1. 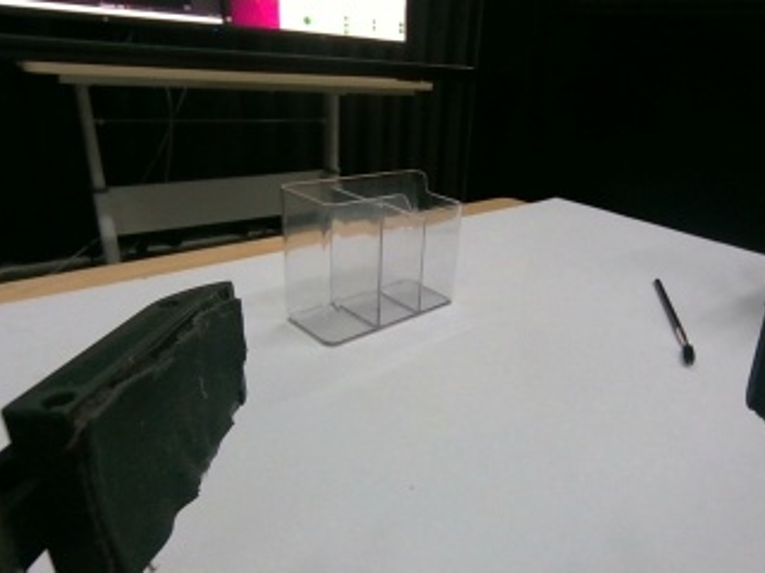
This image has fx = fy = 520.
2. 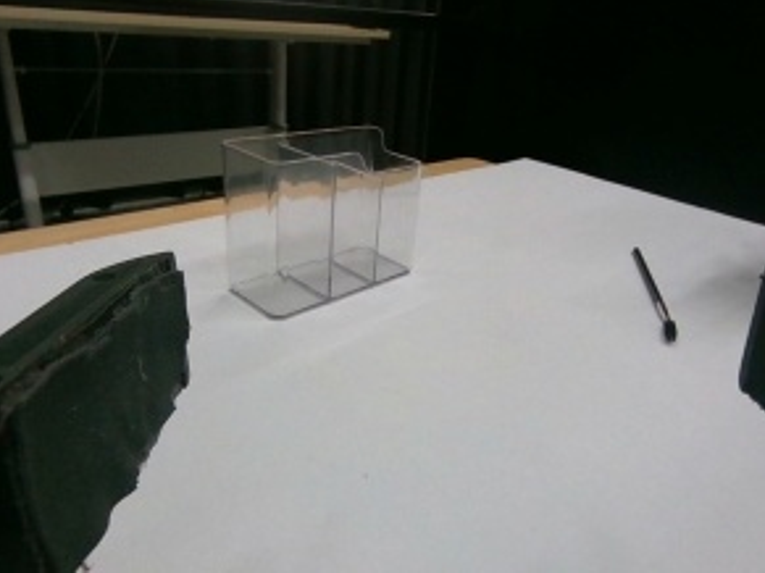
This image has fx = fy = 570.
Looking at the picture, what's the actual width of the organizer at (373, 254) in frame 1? 13.3 centimetres
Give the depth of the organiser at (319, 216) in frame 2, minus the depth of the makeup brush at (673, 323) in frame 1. -8.4 centimetres
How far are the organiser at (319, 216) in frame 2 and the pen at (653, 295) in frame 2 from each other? 26.4 centimetres
